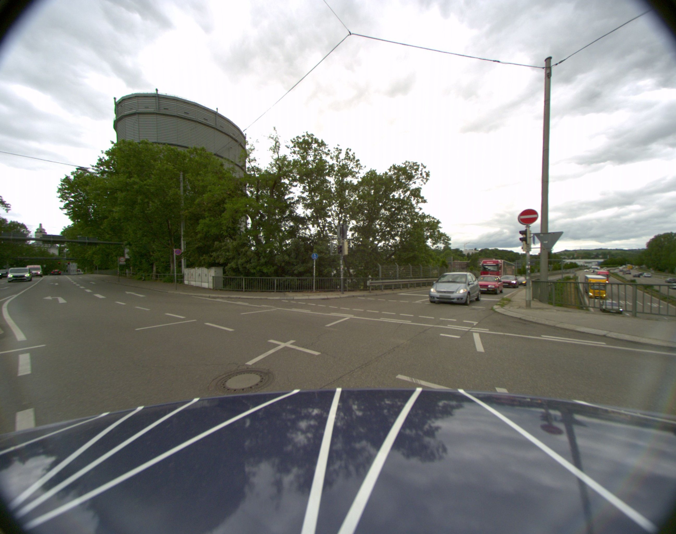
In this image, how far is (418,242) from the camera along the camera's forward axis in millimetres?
25961

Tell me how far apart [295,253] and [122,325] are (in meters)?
10.3

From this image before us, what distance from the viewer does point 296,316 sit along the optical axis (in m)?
9.00

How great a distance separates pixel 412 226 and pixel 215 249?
60.1ft

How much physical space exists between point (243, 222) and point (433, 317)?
607 inches

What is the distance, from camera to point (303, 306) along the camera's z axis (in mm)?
11581

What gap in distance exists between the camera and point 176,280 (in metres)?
23.9

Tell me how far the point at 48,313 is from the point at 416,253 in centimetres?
2467

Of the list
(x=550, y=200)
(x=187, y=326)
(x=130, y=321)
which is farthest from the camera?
(x=550, y=200)

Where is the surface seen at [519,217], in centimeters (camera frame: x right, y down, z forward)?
(717, -205, 944)

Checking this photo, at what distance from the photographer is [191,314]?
9311mm

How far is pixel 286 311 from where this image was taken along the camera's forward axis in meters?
10.1

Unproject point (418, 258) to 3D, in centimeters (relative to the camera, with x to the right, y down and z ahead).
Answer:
(844, -121, 2513)

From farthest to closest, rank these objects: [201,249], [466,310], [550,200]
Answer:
[201,249], [550,200], [466,310]

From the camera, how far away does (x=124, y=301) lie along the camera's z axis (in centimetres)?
1305

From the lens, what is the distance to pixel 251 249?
54.1 feet

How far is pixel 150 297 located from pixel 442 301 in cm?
1708

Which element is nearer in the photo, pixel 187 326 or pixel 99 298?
pixel 187 326

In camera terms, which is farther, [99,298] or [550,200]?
[99,298]

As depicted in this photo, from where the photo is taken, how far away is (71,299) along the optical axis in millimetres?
14042

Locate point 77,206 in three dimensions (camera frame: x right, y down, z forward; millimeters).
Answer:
(-35856, -8638, 32509)

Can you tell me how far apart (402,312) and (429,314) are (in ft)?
3.42

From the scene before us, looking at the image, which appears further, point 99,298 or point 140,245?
point 140,245
